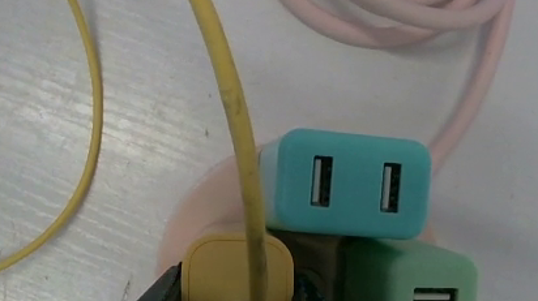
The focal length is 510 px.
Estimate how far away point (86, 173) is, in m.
0.188
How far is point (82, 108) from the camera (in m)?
0.187
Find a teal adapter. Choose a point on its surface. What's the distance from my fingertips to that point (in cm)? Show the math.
Where the fingertips would meet: pixel (242, 281), depth ~ 14.9 cm
Teal adapter: pixel (331, 184), depth ~ 13.1 cm
Forward = object depth - fingertip depth = 13.1 - 14.9 = -1.8 cm
Right of the fingertips ~ 2.3 cm
Down from the fingertips ~ -2.7 cm
Straight-line distance = sqrt(forward**2 + right**2 + down**2) = sqrt((-1.8)**2 + 2.3**2 + (-2.7)**2) = 4.0 cm
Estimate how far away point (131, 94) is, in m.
0.189
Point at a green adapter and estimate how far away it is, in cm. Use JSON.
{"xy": [409, 296], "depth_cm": 13.6}
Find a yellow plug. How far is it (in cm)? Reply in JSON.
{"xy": [214, 269], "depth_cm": 12.6}
